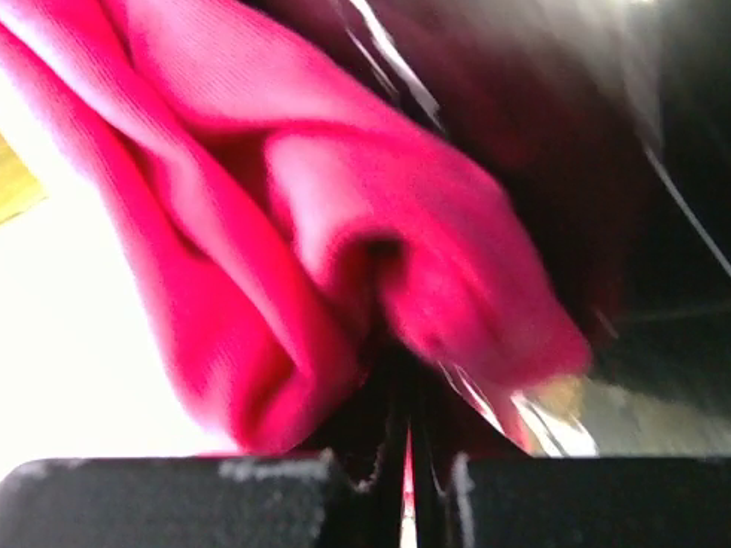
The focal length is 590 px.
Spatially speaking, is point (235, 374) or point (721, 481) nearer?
point (721, 481)

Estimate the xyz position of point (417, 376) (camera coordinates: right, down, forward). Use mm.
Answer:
(11, 20, 116)

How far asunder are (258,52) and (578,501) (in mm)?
77

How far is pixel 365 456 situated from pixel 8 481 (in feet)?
0.161

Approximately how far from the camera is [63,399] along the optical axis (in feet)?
2.537

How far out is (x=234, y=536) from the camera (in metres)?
0.032

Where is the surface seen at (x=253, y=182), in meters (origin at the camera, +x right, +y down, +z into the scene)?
(-0.018, -0.015, 0.097)

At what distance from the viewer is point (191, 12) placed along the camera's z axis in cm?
9.0

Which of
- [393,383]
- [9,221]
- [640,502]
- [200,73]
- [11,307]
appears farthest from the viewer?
[11,307]

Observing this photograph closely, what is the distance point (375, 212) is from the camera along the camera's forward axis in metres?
0.084

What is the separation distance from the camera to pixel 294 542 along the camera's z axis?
3.2cm

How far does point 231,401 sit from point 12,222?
0.536m

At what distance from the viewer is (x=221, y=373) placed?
97 mm

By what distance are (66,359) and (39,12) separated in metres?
0.763

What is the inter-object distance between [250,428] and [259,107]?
5.1cm

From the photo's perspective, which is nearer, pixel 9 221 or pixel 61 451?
pixel 9 221

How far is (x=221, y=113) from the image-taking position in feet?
0.302

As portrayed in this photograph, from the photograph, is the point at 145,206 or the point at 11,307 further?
the point at 11,307

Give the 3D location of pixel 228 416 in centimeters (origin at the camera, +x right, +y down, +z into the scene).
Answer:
(-2.2, 2.3, 9.7)

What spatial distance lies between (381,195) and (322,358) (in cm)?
3.2

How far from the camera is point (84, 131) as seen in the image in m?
0.097

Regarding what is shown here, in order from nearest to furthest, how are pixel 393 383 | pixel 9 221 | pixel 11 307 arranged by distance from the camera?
pixel 393 383 → pixel 9 221 → pixel 11 307

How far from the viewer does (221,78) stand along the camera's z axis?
0.295 feet
